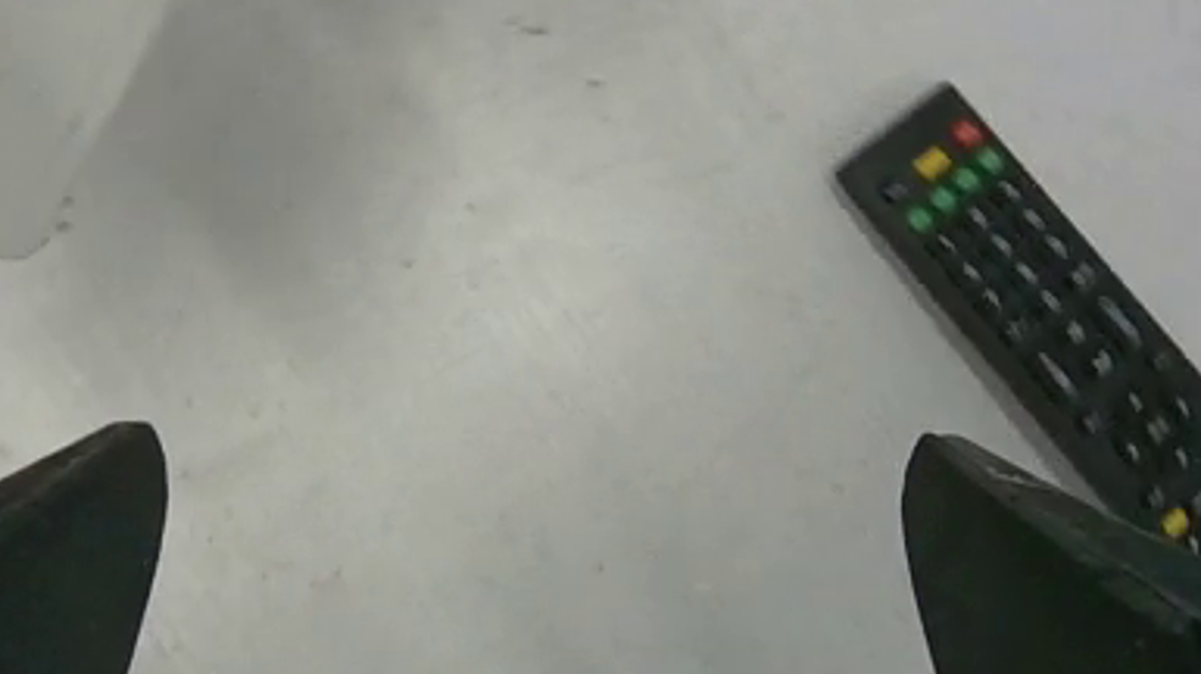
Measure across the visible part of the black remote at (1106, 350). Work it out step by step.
Actual span ≈ 4.6 cm
Edges: (1034, 412), (1148, 315)
Span in pixels = √((1148 − 1034)² + (412 − 315)²) = 150 px
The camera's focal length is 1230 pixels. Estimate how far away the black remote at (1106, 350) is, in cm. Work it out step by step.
Depth = focal length × actual span ÷ span in pixels = 1230 × 4.6 ÷ 150 = 37.7 cm
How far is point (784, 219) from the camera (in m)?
0.380
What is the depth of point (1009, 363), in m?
0.364
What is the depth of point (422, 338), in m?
0.366
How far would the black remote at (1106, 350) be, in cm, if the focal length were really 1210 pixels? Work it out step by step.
Depth = focal length × actual span ÷ span in pixels = 1210 × 4.6 ÷ 150 = 37.1 cm
